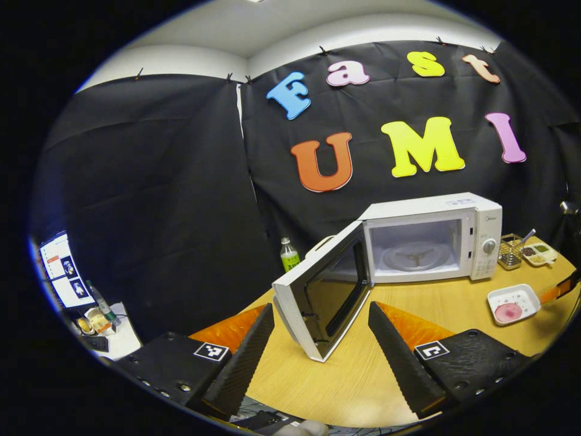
How far from the camera would you say point 439,109 is?
Answer: 54.1 cm
At what distance from the camera does the boxy white microwave oven at 433,237 appear?
Answer: 50.8 cm
How far is point 197,163 from where the picture was taken?
Answer: 81.9 cm
